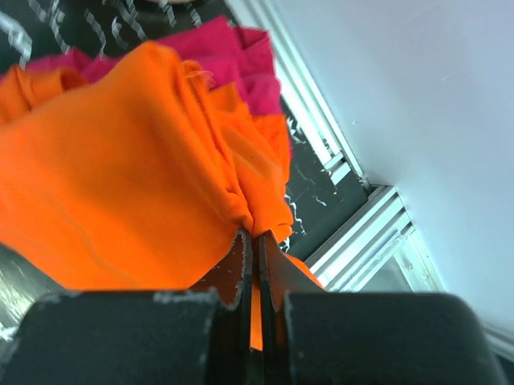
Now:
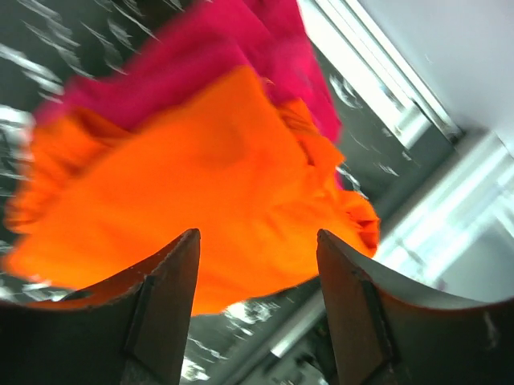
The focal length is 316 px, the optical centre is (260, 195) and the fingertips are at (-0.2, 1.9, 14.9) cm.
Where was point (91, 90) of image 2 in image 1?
[78, 61]
